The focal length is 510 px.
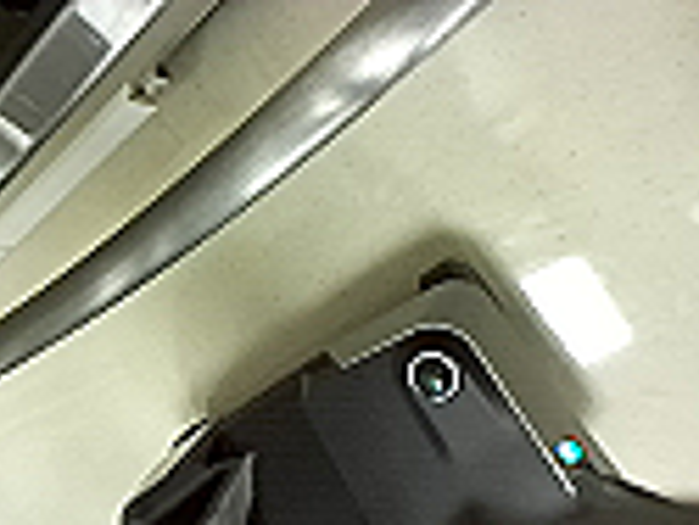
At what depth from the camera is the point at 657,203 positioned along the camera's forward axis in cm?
70.1

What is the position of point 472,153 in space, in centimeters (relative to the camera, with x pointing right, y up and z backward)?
(18.3, 16.3, -76.1)

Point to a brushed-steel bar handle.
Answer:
(282, 136)

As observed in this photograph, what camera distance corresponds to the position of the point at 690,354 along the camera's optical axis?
715 mm

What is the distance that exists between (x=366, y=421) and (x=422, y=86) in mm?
495

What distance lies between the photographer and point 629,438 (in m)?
0.756

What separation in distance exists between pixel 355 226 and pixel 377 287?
0.357 ft

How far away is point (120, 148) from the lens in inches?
37.86

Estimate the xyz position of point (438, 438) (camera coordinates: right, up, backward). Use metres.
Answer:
(0.095, -0.189, -0.545)

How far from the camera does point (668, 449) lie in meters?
0.742

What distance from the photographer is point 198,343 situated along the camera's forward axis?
0.988 meters

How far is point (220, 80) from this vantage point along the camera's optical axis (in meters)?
0.863

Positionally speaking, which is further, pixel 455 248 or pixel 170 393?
pixel 170 393

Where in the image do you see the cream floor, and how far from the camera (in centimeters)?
[657,170], 69.5 centimeters

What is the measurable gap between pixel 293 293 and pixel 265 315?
74 mm

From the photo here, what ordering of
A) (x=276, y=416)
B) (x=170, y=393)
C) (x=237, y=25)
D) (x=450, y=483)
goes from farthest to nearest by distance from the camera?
(x=170, y=393) → (x=237, y=25) → (x=276, y=416) → (x=450, y=483)

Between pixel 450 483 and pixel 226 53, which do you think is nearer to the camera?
pixel 450 483

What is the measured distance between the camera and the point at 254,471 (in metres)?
0.660

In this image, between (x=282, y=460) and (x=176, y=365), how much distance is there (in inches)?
17.49
